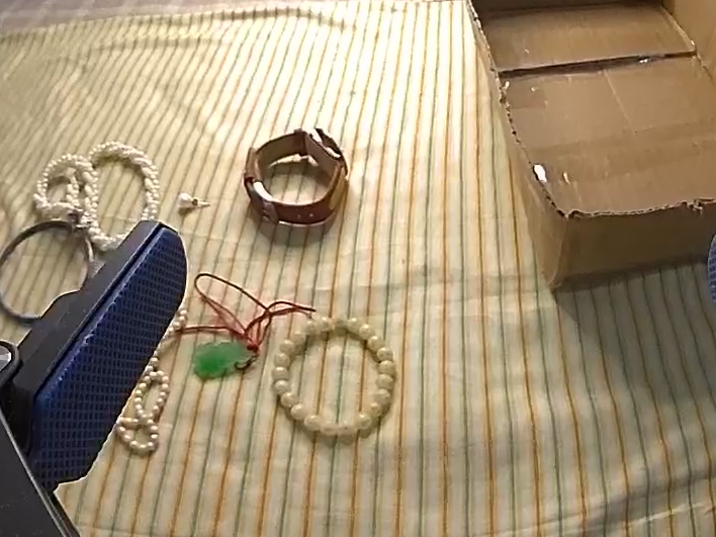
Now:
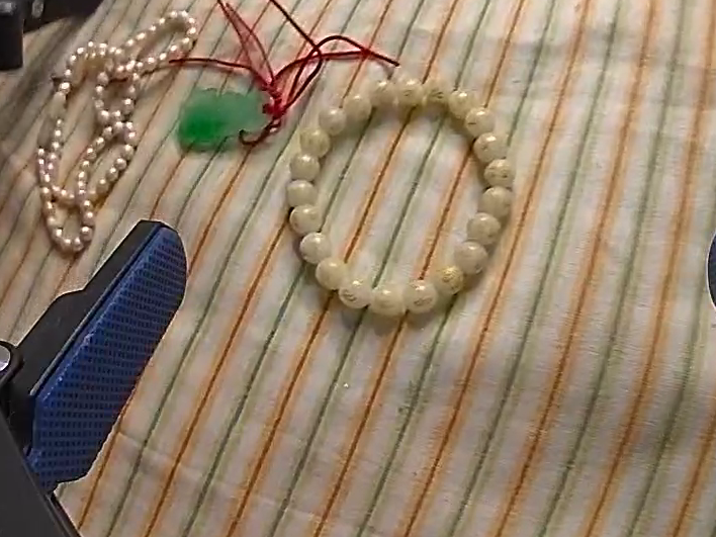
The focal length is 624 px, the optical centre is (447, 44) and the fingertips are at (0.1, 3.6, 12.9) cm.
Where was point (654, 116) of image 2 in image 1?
[458, 308]
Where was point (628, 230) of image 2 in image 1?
[459, 366]
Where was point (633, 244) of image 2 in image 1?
[463, 372]
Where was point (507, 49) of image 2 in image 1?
[370, 291]
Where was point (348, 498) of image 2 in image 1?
[359, 534]
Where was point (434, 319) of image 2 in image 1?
[373, 431]
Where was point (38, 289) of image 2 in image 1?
[129, 483]
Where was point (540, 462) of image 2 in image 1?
[452, 485]
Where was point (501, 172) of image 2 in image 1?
[385, 353]
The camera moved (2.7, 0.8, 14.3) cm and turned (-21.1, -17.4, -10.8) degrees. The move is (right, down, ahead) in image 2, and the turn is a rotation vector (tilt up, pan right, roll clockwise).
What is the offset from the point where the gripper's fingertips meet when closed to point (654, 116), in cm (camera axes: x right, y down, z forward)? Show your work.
Same point in image 1: (458, 308)
Lens distortion: too large to triangulate
Depth by eye ≈ 15.5 cm
Right of the camera ≈ 5.4 cm
Down from the camera ≈ 1.9 cm
Offset = (right, down, depth) - fingertips = (5.4, 1.9, 15.5) - (0.1, 3.6, 12.9) = (5.3, -1.7, 2.6) cm
Would closing now pinch that exact spot? no
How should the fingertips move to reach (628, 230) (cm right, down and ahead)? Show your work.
Same point in image 1: (459, 366)
Lens distortion: too large to triangulate
Depth by eye ≈ 14.0 cm
Right of the camera ≈ 4.3 cm
Down from the camera ≈ 4.4 cm
Offset = (right, down, depth) - fingertips = (4.3, 4.4, 14.0) - (0.1, 3.6, 12.9) = (4.2, 0.8, 1.1) cm
Would closing now pinch that exact spot? maybe
